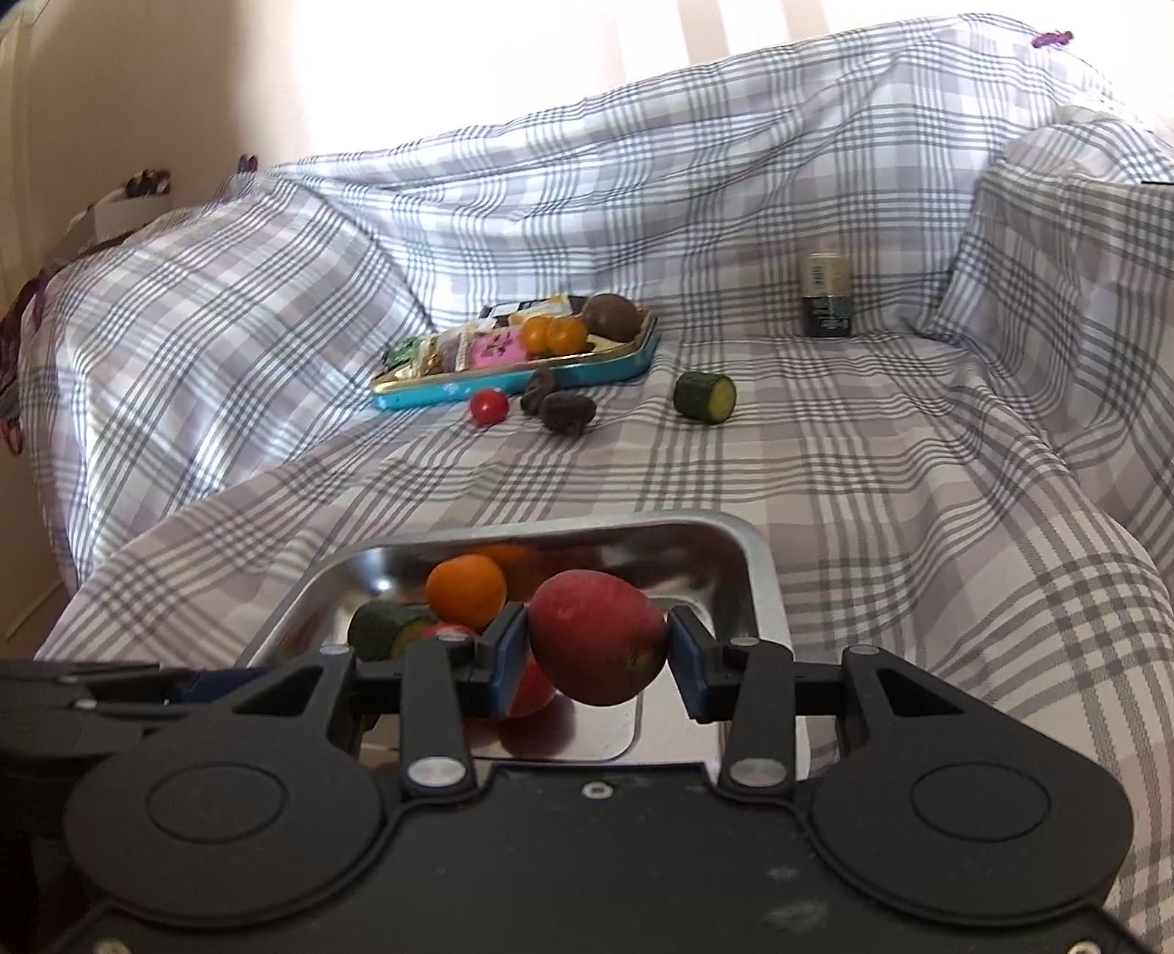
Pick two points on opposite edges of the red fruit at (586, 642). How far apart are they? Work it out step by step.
True size ~ 3.0 cm
Endpoints: (550, 679), (639, 590)
Size in pixels = sqrt((639 - 550)**2 + (679 - 590)**2) = 126 px
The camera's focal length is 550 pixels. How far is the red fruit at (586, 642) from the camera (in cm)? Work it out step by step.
Distance = focal length * true size / size in pixels = 550 * 3.0 / 126 = 13.1 cm
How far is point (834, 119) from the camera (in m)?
0.461
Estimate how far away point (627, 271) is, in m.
0.640
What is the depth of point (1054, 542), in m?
0.135
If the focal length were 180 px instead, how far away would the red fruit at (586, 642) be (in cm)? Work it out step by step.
Distance = focal length * true size / size in pixels = 180 * 3.0 / 126 = 4.3 cm
